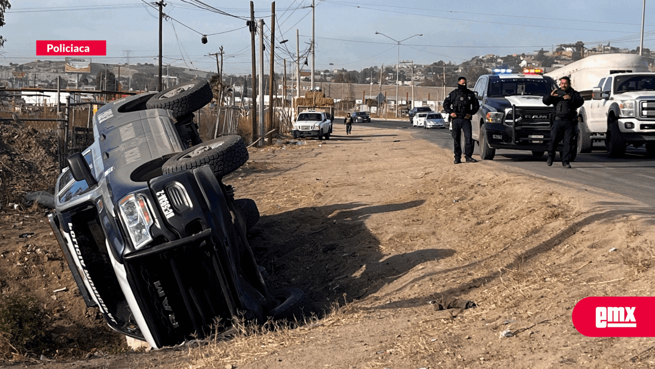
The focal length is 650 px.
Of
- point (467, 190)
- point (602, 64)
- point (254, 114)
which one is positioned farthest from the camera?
point (254, 114)

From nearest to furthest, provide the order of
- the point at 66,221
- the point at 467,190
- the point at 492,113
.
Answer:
1. the point at 66,221
2. the point at 467,190
3. the point at 492,113

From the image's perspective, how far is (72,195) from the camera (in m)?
6.43

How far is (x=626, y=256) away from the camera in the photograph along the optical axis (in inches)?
236

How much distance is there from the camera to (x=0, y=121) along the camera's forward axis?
14.6 m

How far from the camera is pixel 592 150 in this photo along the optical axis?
18.6 m

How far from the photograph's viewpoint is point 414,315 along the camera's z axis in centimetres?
572

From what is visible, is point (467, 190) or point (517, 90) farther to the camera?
point (517, 90)

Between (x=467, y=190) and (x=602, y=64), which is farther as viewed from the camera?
(x=602, y=64)

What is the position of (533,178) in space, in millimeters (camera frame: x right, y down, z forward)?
(3401, -105, 10758)

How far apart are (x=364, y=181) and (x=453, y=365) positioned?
10.2 m

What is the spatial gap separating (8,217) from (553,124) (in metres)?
10.3

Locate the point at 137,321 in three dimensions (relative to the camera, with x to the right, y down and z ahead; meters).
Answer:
(-1.72, 1.24, 5.90)

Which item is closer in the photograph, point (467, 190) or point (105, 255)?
point (105, 255)

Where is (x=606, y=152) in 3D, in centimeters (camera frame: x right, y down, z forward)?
(758, -86, 1767)

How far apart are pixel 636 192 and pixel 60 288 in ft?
27.1

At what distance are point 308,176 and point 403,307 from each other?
10.6m

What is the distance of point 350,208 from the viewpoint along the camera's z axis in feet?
37.2

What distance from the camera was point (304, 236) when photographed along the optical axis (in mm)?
10195

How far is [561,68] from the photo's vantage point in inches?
1080

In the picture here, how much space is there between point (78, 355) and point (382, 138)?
29994 mm

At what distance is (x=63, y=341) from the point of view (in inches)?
298

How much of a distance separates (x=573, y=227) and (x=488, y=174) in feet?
13.3
